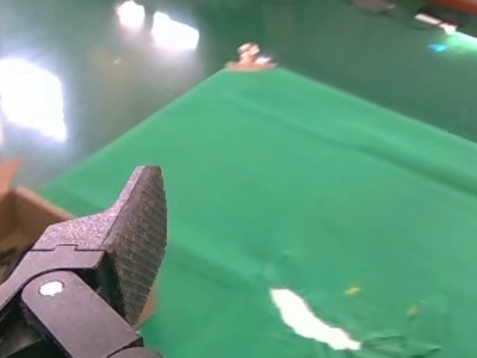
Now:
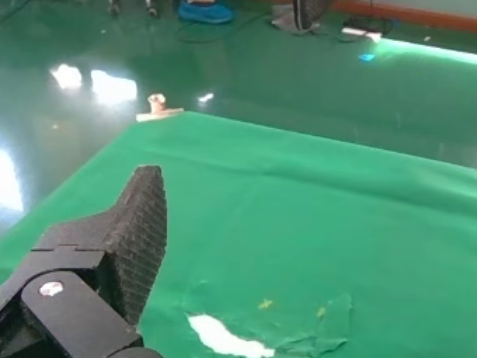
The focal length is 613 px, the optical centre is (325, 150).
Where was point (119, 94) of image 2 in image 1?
[181, 41]
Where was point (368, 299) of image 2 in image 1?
[462, 306]
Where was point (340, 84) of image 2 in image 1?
[406, 71]
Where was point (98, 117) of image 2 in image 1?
[161, 59]
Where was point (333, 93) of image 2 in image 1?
[398, 78]
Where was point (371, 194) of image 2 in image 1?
[469, 192]
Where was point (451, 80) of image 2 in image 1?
out of view
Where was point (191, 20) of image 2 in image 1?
out of view
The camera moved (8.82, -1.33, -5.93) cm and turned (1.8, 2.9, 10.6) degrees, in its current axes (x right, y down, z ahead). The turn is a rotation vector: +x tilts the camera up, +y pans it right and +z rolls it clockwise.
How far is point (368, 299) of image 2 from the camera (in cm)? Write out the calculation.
In image 1: (462, 306)
Lens distortion: small
Corrected for the turn = (462, 306) rotated by (-1.8, -2.9, -10.6) degrees = (459, 300)
Shift in x = 459 - 368 = 91 px
Pixels from centre = 459 - 325 = 134 px
Depth = (focal length * move right - pixels from centre * move ahead) / shift = (613 * 8.82 - 134 * (-5.93)) / 91 = (5406.66 - (-794.62)) / 91 = 6201.28 / 91 = 68.1 cm
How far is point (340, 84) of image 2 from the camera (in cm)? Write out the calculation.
In image 1: (406, 71)
Lens distortion: small
Corrected for the turn = (406, 71) rotated by (-1.8, -2.9, -10.6) degrees = (361, 80)
Shift in x = 361 - 340 = 21 px
Pixels from centre = 361 - 325 = 36 px
Depth = (focal length * move right - pixels from centre * move ahead) / shift = (613 * 8.82 - 36 * (-5.93)) / 21 = (5406.66 - (-213.48)) / 21 = 5620.14 / 21 = 267.6 cm
